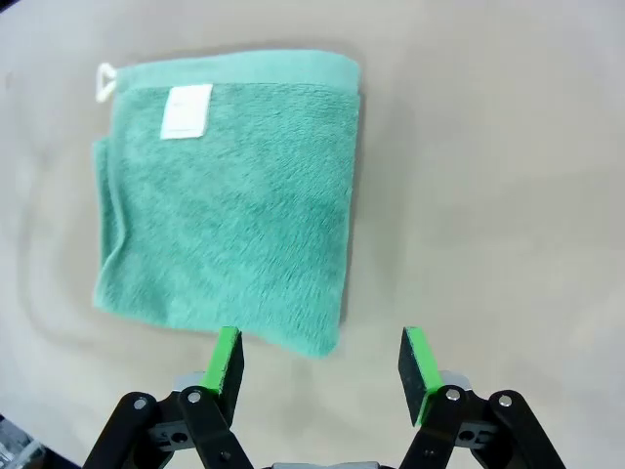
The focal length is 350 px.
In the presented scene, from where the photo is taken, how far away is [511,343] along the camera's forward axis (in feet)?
0.695

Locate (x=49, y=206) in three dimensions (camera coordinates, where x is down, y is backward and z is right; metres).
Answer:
(-0.033, -0.257, -0.240)

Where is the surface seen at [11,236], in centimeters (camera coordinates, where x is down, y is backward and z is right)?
(-0.6, -27.9, -32.3)

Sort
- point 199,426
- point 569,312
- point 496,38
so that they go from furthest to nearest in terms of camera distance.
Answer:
point 569,312, point 496,38, point 199,426

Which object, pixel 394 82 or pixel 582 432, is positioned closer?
pixel 394 82

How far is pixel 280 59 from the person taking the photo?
0.569 ft

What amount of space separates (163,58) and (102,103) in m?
0.064

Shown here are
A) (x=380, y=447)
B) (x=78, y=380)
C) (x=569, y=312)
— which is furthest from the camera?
(x=78, y=380)

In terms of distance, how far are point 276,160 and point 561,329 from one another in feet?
0.728

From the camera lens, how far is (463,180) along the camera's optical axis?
19.6 cm

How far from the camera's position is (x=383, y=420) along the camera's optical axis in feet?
0.795

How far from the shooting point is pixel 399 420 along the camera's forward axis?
0.240 m

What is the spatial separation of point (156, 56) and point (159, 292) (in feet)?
0.543

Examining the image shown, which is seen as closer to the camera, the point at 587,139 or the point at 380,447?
the point at 587,139

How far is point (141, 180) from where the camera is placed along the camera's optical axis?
0.670ft

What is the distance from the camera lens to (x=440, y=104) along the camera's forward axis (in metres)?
0.189

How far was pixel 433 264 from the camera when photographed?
0.210 meters

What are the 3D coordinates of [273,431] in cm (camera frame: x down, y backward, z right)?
(15.5, -26.3, -3.3)

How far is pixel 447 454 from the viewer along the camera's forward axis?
0.072m

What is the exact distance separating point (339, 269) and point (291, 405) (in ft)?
0.411

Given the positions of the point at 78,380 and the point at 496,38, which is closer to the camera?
the point at 496,38

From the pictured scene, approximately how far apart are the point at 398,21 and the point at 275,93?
90 mm

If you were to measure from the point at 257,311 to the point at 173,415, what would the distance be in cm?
11.9
